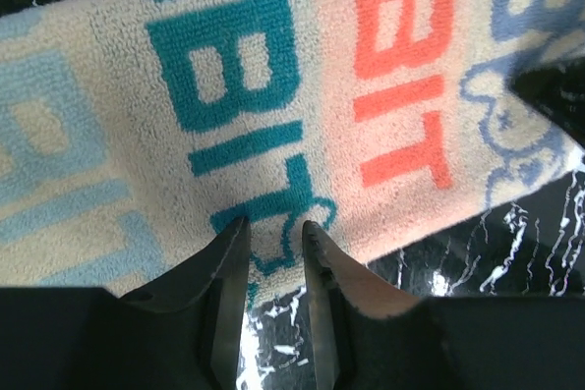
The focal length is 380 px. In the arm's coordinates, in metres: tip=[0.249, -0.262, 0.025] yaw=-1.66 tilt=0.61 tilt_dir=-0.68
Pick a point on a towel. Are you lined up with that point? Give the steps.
Towel: at (321, 84)
Going straight down, the gripper lands at: (274, 230)
Offset right in the picture: about 0.015 m
Offset up in the picture: about 0.056 m
Picture right, in the arm's axes = (cos(yaw), sin(yaw)) = (cos(-1.66), sin(-1.66)) = (-0.089, -0.996)
Picture up, in the arm's axes = (-sin(yaw), cos(yaw)) = (0.996, -0.089)
Move = offset right * picture right + offset up * picture up = 0.015 * (-0.089, -0.996) + 0.056 * (0.996, -0.089) = (0.054, -0.020) m
Target = tip + move = (0.249, -0.262) + (0.054, -0.020) = (0.303, -0.282) m
Distance to move = sqrt(0.054^2 + (-0.020)^2) = 0.058 m
Lined up (within 0.02 m)? 0.058 >= 0.02, so no
